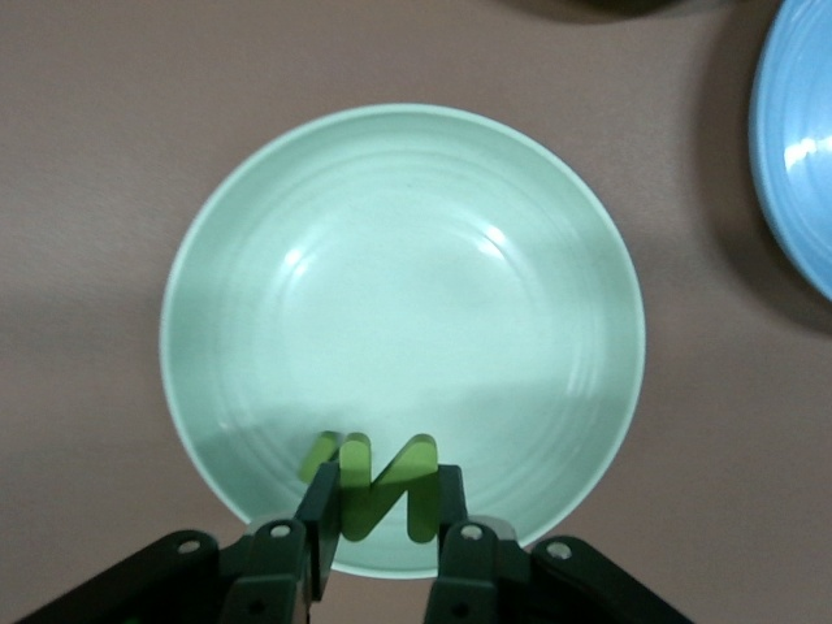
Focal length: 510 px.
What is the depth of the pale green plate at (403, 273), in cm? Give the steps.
True size ~ 19.3 cm
Opposite edges: (166, 298), (644, 338)
Size in pixels = sqrt((644 - 166)**2 + (338 - 298)**2) = 480 px
Distance = focal length * true size / size in pixels = 510 * 19.3 / 480 = 20.5 cm
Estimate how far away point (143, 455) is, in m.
0.235
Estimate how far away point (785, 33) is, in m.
0.201
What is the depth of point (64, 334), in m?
0.226
